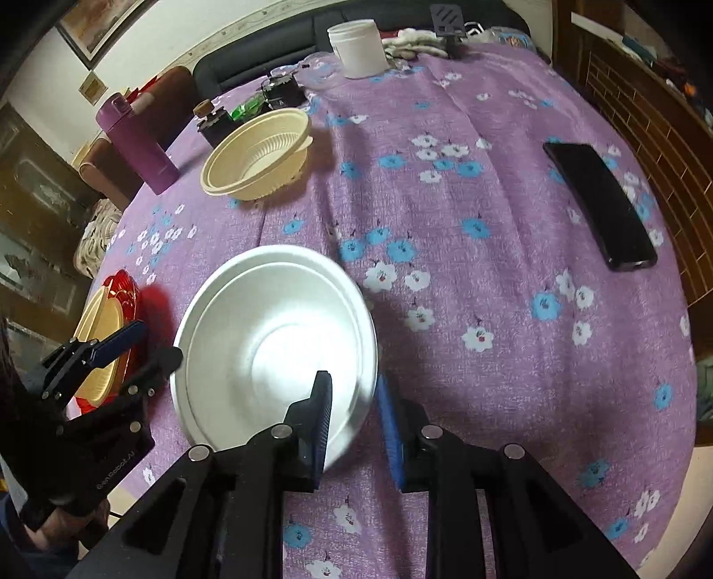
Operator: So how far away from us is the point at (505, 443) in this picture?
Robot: The camera is 13.9 cm from the point at (505, 443).
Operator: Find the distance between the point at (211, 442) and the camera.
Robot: 14.2 cm, roughly.
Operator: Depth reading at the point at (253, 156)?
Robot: The point at (253, 156) sits about 31.5 cm away.
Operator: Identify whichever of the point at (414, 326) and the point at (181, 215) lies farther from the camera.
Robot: The point at (181, 215) is deeper.
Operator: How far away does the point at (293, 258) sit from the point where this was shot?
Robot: Roughly 16.1 cm.
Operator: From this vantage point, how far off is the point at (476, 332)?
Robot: About 17.3 cm from the camera.
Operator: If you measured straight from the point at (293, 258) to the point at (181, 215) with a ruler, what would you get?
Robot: 29.8 cm
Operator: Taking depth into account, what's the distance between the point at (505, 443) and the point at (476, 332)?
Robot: Roughly 7.9 cm in a straight line.
